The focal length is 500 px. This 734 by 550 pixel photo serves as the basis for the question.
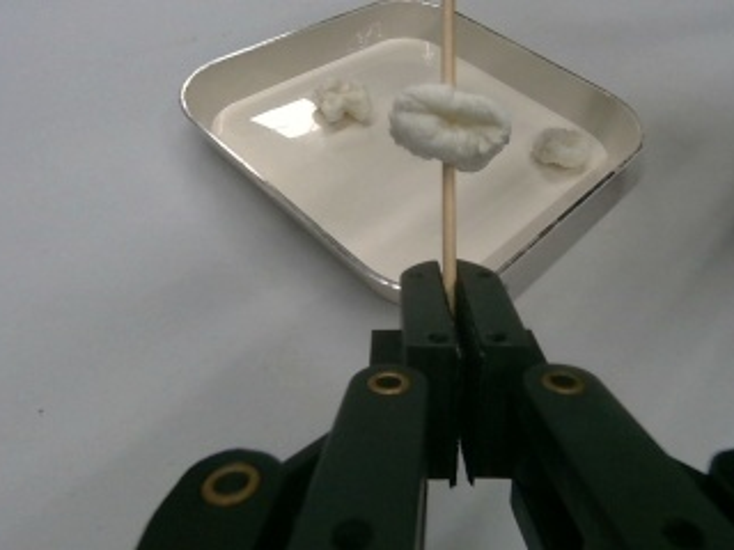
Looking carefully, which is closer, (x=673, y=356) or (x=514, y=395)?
(x=514, y=395)

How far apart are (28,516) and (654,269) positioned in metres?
0.204

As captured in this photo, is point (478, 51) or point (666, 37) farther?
point (666, 37)

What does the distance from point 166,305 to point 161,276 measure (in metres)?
0.012

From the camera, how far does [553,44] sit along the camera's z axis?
27.9cm

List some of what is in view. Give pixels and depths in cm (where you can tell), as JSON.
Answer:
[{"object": "shallow white tray", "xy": [251, 138], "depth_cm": 20.7}, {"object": "thin wooden skewer", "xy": [448, 218]}, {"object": "soft white marshmallow", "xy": [450, 124], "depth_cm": 9.4}]

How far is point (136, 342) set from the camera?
15.1cm

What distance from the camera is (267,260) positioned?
17.2cm

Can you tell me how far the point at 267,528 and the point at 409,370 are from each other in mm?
29

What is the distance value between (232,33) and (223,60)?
6.4 centimetres

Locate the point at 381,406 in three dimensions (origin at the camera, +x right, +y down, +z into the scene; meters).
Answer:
(0.002, 0.017, 0.065)

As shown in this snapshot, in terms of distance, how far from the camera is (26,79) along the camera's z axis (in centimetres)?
22.7

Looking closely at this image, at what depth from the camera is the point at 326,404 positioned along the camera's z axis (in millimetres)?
141

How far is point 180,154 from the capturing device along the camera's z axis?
0.202m

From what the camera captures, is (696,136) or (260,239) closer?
(260,239)

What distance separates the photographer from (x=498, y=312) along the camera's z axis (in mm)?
82

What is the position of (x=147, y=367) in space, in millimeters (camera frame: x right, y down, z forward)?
(-63, 27, 146)

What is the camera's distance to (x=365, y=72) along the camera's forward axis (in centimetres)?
24.2
